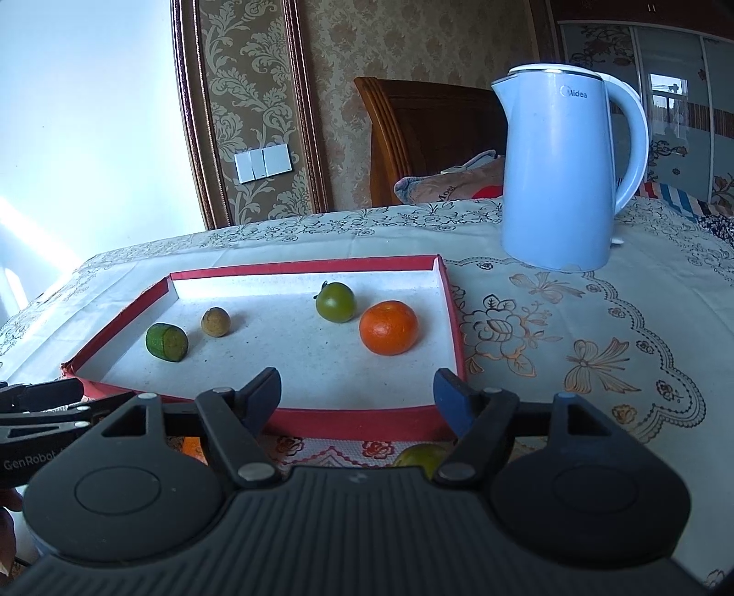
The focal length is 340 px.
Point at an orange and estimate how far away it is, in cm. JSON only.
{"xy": [388, 325], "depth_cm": 23.8}
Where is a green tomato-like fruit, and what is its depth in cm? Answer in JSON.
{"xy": [335, 300], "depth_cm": 28.2}
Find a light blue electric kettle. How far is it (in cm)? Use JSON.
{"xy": [562, 199], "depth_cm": 31.1}
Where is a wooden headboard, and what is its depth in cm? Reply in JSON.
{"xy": [426, 127], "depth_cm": 123.6}
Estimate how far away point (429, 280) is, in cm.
32.5
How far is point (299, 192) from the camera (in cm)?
105.3
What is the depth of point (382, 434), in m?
0.18
